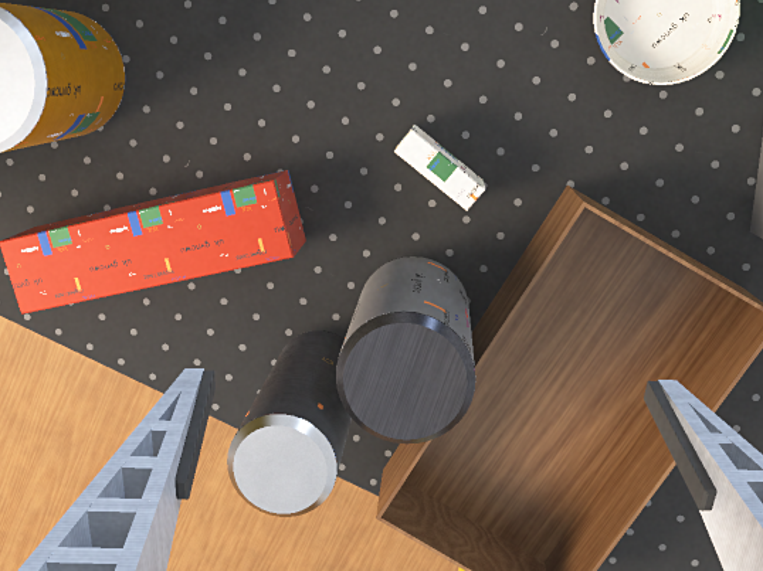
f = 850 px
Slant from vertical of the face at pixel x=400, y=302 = 0 degrees
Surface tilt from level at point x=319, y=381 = 90 degrees
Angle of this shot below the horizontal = 74 degrees
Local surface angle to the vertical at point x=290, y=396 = 0 degrees
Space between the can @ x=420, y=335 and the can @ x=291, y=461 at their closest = 1.1 centimeters
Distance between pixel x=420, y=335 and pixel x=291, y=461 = 8.5 centimeters
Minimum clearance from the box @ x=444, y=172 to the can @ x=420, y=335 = 4.0 centimeters
